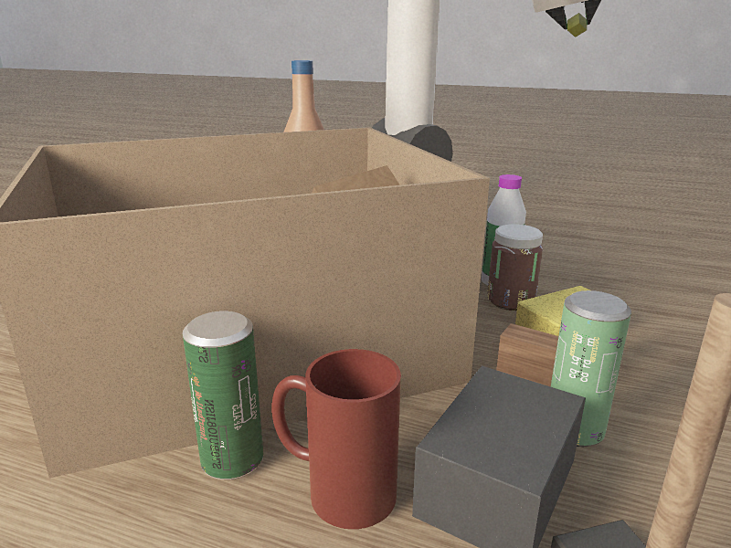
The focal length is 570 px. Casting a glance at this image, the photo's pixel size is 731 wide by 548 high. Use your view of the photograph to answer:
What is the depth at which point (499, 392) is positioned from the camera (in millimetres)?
474

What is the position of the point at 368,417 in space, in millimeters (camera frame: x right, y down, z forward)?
(2, 98, 389)

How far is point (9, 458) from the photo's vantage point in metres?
0.496

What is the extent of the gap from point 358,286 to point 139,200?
1.131 feet

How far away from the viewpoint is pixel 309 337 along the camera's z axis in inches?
20.20

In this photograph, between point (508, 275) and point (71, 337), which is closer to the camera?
point (71, 337)

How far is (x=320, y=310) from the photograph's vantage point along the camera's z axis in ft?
1.663

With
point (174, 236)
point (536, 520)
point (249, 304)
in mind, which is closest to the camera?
point (536, 520)

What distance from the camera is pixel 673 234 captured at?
1.045m

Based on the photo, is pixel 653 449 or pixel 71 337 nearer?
pixel 71 337

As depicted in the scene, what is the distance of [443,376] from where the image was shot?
23.18 inches

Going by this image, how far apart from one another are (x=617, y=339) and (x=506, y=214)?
34.3 centimetres

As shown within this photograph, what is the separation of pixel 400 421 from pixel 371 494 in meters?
0.132

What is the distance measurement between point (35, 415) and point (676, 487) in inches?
17.78

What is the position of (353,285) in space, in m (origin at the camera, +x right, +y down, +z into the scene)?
(-0.011, 0.010, 0.509)

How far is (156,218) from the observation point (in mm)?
426

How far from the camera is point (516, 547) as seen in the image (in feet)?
1.291

